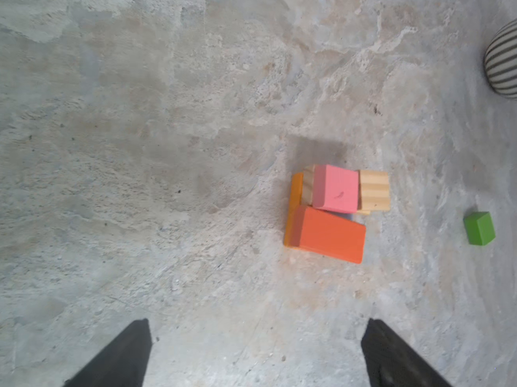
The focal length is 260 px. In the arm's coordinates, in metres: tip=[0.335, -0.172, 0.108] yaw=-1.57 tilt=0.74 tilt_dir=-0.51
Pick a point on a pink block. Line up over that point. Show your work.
Pink block: pixel (335, 182)
Going straight down, the gripper lands at: (193, 282)
Error right in the image ≈ 0.090 m
Error up in the image ≈ 0.065 m
Image right, in the arm's axes = (cos(yaw), sin(yaw)) = (cos(-1.57), sin(-1.57)) = (0.001, -1.000)
Image up, in the arm's axes = (-sin(yaw), cos(yaw)) = (1.000, 0.001)
Move = error right · image right + error up · image up = 0.090 · (0.001, -1.000) + 0.065 · (1.000, 0.001) = (0.065, -0.090) m
New position = tip + move = (0.335, -0.172) + (0.065, -0.090) = (0.400, -0.262) m
Distance to move = √(0.065² + (-0.090)²) = 0.111 m
Lined up before the move (within 0.02 m)? 0.111 ≥ 0.02, so no
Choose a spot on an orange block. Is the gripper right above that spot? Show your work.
Orange block: pixel (324, 234)
Going straight down, the gripper lands at: (193, 282)
Error right in the image ≈ 0.091 m
Error up in the image ≈ 0.030 m
Image right, in the arm's axes = (cos(yaw), sin(yaw)) = (cos(-1.57), sin(-1.57)) = (0.001, -1.000)
Image up, in the arm's axes = (-sin(yaw), cos(yaw)) = (1.000, 0.001)
Move = error right · image right + error up · image up = 0.091 · (0.001, -1.000) + 0.030 · (1.000, 0.001) = (0.030, -0.091) m
New position = tip + move = (0.335, -0.172) + (0.030, -0.091) = (0.365, -0.263) m
Distance to move = √(0.030² + (-0.091)²) = 0.096 m
Lined up (within 0.02 m)? 0.096 ≥ 0.02, so no
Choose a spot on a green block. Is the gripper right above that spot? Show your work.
Green block: pixel (479, 226)
Going straight down, the gripper lands at: (193, 282)
Error right in the image ≈ 0.328 m
Error up in the image ≈ 0.036 m
Image right, in the arm's axes = (cos(yaw), sin(yaw)) = (cos(-1.57), sin(-1.57)) = (0.001, -1.000)
Image up, in the arm's axes = (-sin(yaw), cos(yaw)) = (1.000, 0.001)
Move = error right · image right + error up · image up = 0.328 · (0.001, -1.000) + 0.036 · (1.000, 0.001) = (0.036, -0.328) m
New position = tip + move = (0.335, -0.172) + (0.036, -0.328) = (0.371, -0.500) m
Distance to move = √(0.036² + (-0.328)²) = 0.330 m
Lined up (within 0.02 m)? 0.330 ≥ 0.02, so no
